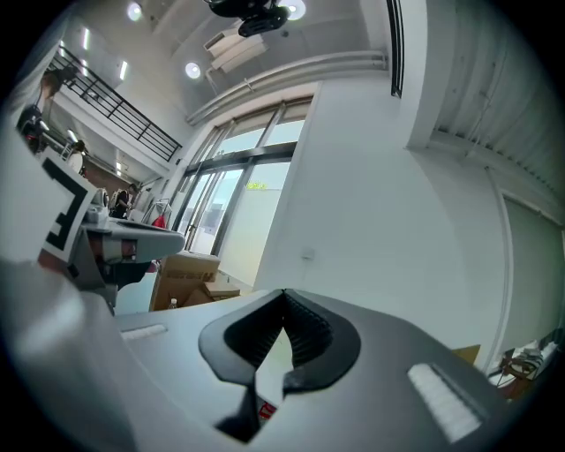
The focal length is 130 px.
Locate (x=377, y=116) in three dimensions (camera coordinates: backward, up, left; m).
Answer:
(-1.130, 1.277, -1.099)

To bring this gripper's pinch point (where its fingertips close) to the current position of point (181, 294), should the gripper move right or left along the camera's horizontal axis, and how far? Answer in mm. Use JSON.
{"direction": "left", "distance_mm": 786}

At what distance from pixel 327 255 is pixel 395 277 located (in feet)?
1.622

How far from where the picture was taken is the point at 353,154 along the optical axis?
3.603 feet

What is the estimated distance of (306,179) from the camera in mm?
1207

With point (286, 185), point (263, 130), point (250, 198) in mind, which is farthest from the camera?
point (263, 130)

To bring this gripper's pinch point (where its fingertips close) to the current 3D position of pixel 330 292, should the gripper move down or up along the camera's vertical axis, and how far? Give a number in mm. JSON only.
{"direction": "down", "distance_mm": 421}

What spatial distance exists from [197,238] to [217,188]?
0.984m

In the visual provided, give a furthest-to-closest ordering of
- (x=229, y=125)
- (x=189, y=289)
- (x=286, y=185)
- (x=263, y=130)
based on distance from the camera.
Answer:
(x=229, y=125) → (x=263, y=130) → (x=286, y=185) → (x=189, y=289)

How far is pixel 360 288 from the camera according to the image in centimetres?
76.5

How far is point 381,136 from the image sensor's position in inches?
40.71

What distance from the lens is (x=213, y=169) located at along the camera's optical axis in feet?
8.574

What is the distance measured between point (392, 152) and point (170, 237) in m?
1.550

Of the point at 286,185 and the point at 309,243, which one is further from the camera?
the point at 286,185

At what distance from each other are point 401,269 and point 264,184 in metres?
1.814

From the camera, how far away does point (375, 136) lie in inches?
41.84

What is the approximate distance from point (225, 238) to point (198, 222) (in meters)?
0.834

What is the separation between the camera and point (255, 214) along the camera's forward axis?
1737 mm

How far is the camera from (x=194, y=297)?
0.850 m

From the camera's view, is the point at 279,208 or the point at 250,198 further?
the point at 250,198

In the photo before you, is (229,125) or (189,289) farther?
(229,125)

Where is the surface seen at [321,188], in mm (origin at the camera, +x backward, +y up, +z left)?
(-1119, 307, -323)

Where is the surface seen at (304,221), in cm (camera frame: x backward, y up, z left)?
(-108.5, 2.1, -16.0)

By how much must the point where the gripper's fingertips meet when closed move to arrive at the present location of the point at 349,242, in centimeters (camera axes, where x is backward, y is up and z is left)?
(-78.9, -8.0, -46.8)

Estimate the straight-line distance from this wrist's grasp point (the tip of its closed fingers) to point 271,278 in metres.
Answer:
1.005

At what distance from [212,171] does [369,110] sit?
299.8 centimetres

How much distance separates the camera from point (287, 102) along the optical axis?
2.607 m
